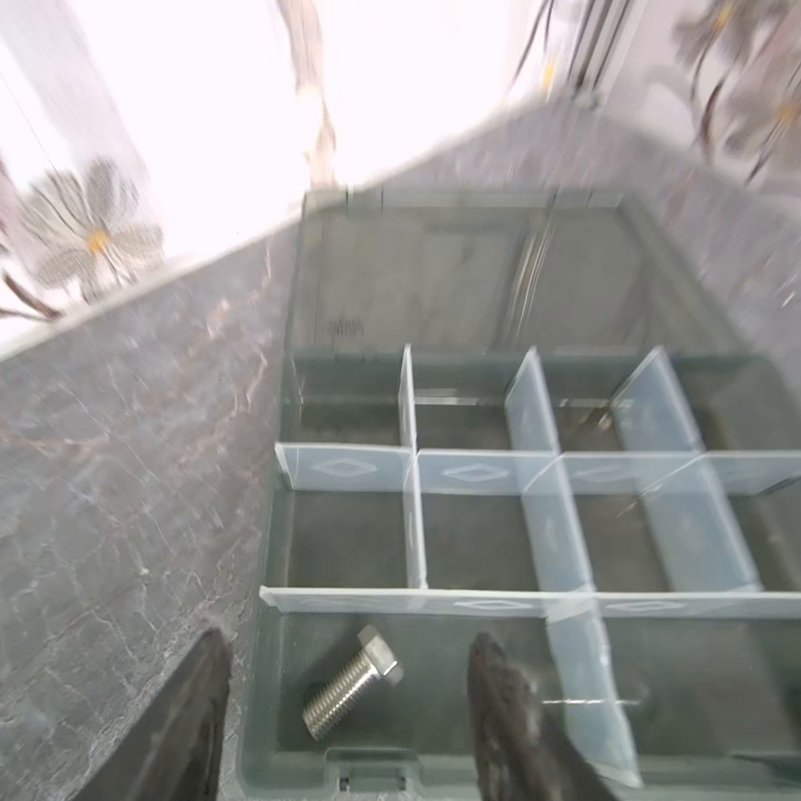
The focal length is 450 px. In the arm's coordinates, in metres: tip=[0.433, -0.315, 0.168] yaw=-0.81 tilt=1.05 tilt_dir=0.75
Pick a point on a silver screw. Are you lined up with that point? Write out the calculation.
Silver screw: pixel (374, 663)
Going straight down, the gripper lands at: (342, 679)
Error right in the picture: about 0.015 m
Error up in the picture: about 0.005 m
Picture right, in the arm's axes = (cos(yaw), sin(yaw)) = (cos(-0.81), sin(-0.81)) = (0.689, -0.724)
Picture up, in the arm's axes = (-sin(yaw), cos(yaw)) = (0.724, 0.689)
Move = error right * picture right + error up * picture up = 0.015 * (0.689, -0.724) + 0.005 * (0.724, 0.689) = (0.014, -0.007) m
New position = tip + move = (0.433, -0.315) + (0.014, -0.007) = (0.447, -0.322) m
Length of the move = sqrt(0.014^2 + (-0.007)^2) = 0.016 m
Lined up (within 0.02 m)? 0.016 < 0.02, so yes
